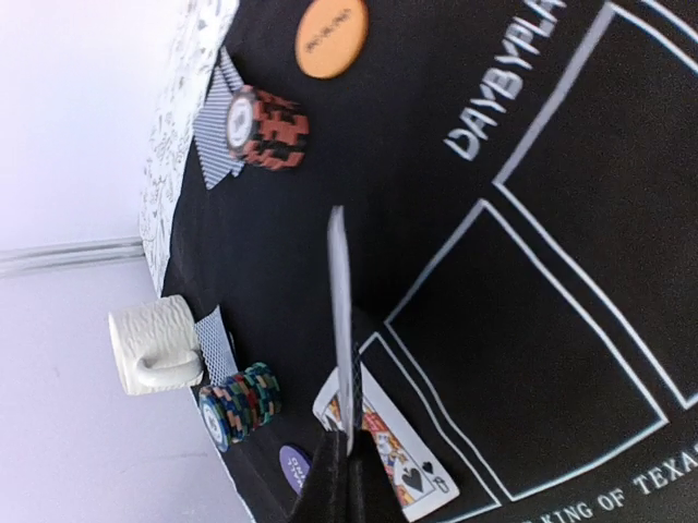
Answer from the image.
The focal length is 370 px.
If I'm looking through this camera, how far away is pixel (82, 132) (centimetres)? A rough figure will do.
39 cm.

Estimate how far from the lens pixel (188, 113) is. In centimetres, please. A rough figure will do.
32 cm, roughly.

Can you tell me whether pixel (182, 411) or pixel (502, 192) is closer to the camera?
Pixel (502, 192) is closer.

Looking at this photo, is pixel (553, 403) farther from the camera than pixel (60, 250)? True or false?
false

Could you estimate how far pixel (491, 319) is from the camera (centimetres)? A rough figure will do.
I'd estimate 12 cm.

